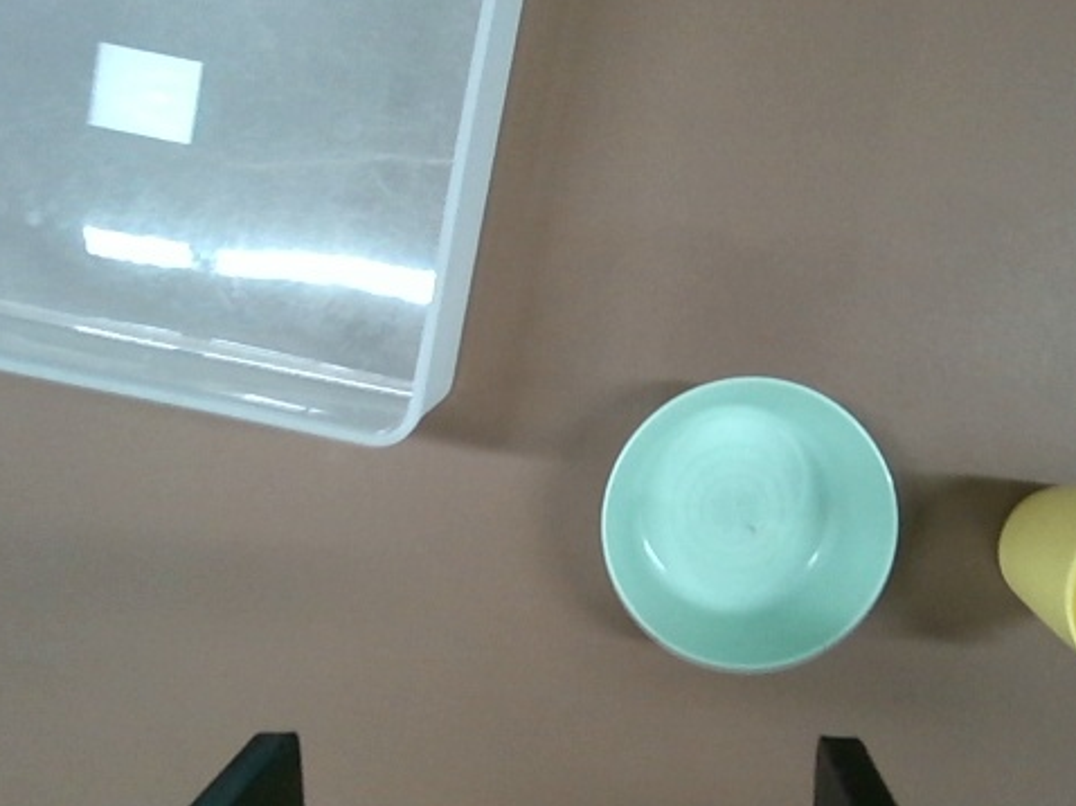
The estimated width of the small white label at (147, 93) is 1.8 inches.
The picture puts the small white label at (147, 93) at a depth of 14.8 inches.
